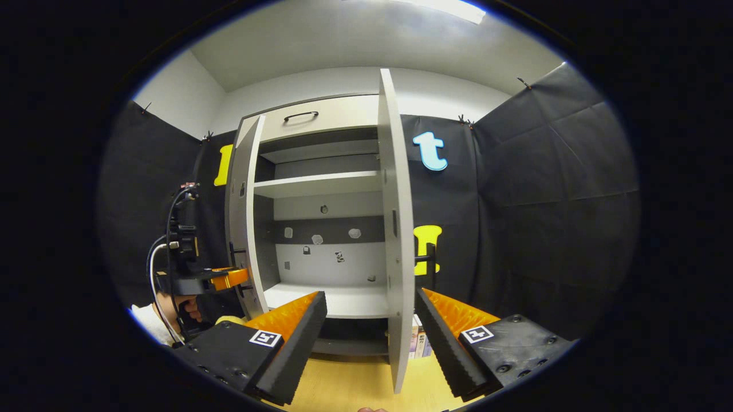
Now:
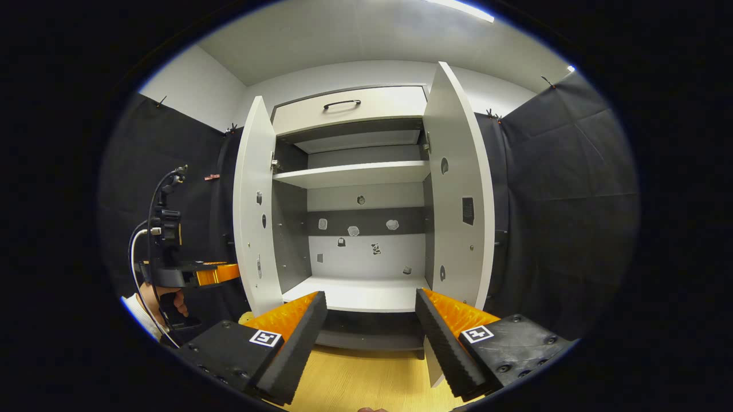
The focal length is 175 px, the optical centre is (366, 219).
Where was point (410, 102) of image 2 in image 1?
[366, 110]
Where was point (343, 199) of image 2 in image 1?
[307, 209]
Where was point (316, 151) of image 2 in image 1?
[282, 162]
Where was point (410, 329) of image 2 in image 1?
[374, 335]
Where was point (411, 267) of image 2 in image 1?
[375, 274]
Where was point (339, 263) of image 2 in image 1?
[305, 270]
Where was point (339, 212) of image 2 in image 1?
[304, 221]
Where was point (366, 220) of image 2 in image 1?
[330, 228]
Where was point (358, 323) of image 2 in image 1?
[325, 328]
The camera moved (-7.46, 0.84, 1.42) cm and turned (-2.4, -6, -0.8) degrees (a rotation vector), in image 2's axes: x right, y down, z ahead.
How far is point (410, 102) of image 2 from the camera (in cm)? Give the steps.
In image 1: (366, 110)
Lens distortion: too large to triangulate
Depth by eye ≈ 34.8 cm
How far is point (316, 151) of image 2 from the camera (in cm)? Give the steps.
In image 1: (282, 162)
Lens distortion: too large to triangulate
Depth by eye ≈ 62.5 cm
